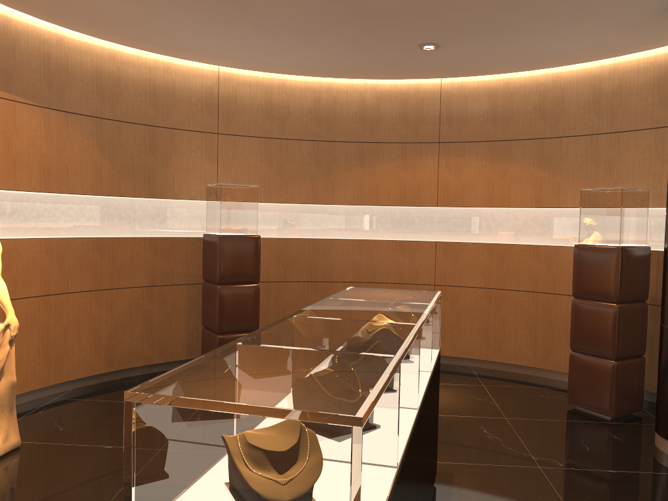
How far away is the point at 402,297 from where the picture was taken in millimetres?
3359

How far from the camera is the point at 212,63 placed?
618 cm

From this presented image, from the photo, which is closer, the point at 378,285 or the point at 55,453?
the point at 55,453

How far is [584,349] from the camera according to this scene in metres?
5.15

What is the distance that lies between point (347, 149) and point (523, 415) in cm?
353

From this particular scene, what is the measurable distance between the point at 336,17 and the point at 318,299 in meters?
3.31

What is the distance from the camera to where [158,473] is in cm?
141

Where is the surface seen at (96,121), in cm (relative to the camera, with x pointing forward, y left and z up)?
(553, 227, 123)

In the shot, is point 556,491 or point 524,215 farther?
point 524,215

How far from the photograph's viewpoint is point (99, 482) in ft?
11.8

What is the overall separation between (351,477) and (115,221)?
16.5ft

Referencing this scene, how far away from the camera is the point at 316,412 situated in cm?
130

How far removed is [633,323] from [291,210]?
3.73 m

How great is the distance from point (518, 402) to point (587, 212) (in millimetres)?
1855

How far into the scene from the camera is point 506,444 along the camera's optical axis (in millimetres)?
4373

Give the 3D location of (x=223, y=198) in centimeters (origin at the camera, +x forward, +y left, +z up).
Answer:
(563, 108, 51)

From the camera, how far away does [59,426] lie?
4.53 meters

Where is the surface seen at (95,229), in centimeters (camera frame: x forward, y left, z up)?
(558, 230, 20)

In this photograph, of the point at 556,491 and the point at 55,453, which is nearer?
the point at 556,491

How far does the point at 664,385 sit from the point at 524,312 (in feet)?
7.07

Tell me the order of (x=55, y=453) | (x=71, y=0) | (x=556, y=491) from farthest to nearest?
(x=71, y=0) → (x=55, y=453) → (x=556, y=491)

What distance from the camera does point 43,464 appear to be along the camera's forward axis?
384 cm

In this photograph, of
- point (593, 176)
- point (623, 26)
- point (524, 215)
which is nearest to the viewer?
point (623, 26)
